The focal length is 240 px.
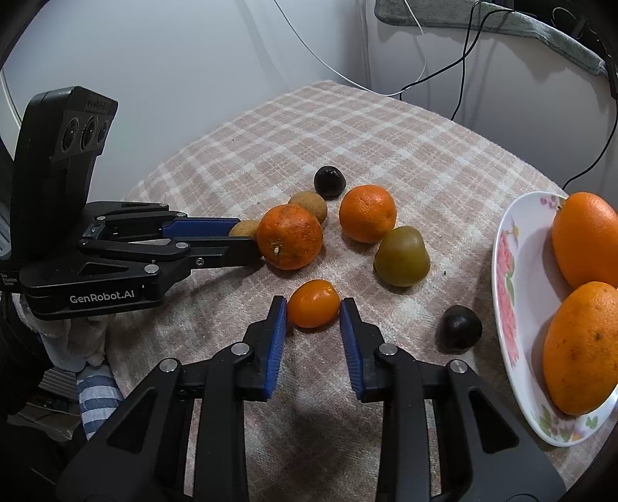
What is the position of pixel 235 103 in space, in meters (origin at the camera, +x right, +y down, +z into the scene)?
(-0.121, -0.224, 0.317)

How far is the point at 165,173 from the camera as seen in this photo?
0.862 feet

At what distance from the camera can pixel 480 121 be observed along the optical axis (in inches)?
12.13

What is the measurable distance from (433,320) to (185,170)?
0.29 m

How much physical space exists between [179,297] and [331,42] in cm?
48.2

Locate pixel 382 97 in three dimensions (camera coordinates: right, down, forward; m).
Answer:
(0.103, -0.213, 0.286)

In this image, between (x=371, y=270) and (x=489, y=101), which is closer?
(x=371, y=270)

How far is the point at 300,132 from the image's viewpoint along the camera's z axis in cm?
25.6

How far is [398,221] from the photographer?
162mm

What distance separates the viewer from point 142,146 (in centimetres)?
26.2

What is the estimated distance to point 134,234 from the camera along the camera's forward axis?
136mm

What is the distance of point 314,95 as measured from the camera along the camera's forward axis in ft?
1.05

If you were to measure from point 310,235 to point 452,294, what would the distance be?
3.68 inches

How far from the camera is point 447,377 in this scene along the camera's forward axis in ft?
0.20

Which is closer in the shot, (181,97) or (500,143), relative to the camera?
(181,97)

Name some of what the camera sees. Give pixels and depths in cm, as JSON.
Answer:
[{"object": "white floral plate", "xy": [506, 309], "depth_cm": 8.7}, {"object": "green-brown fruit", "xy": [401, 256], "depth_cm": 12.0}, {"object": "small orange kumquat", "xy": [314, 303], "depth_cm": 11.6}]

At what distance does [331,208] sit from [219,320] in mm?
114

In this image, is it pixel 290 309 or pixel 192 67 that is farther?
pixel 192 67
